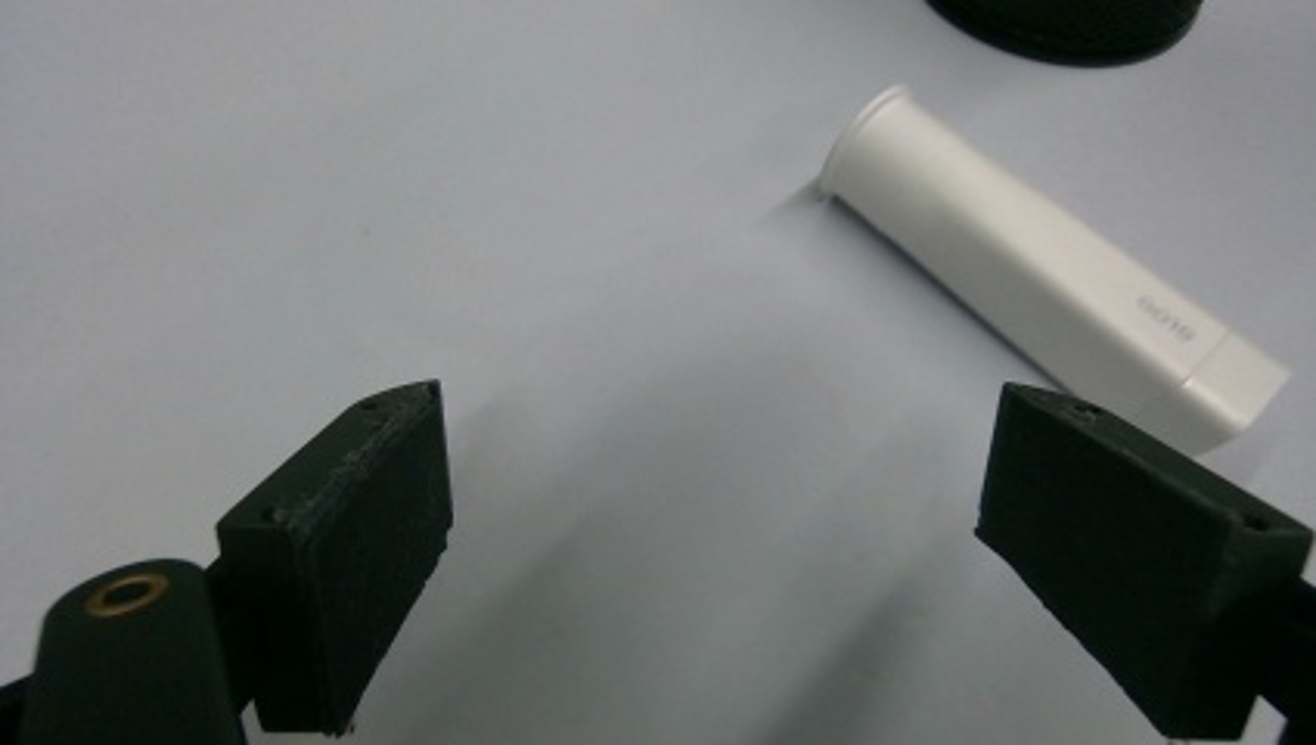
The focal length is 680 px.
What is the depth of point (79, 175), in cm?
16.5
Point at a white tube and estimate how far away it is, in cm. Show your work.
Position in the image: (1131, 346)
Opposite edges: (842, 135), (1243, 427)
Size in the image = √((1243 - 842)² + (427 - 135)²) = 496 px
True size ≈ 8.9 cm
Distance = focal length · true size / size in the image = 680 · 8.9 / 496 = 12.2 cm
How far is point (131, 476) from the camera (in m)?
0.128
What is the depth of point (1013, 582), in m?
0.118
